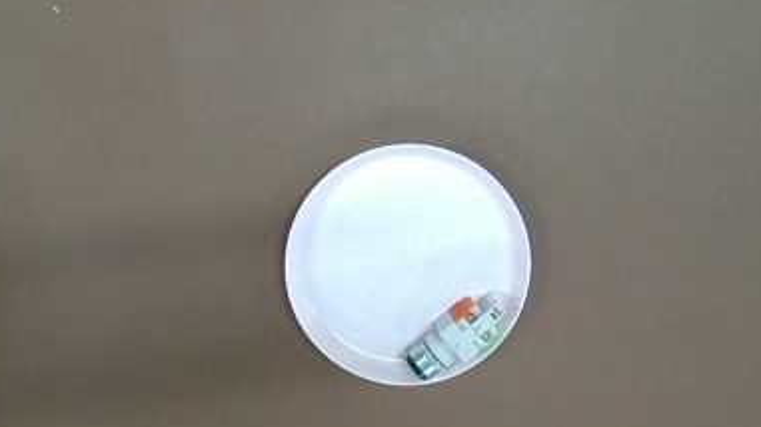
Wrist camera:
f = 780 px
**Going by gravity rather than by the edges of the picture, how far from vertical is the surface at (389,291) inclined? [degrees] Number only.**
89

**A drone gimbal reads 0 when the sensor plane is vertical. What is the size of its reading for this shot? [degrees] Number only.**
83

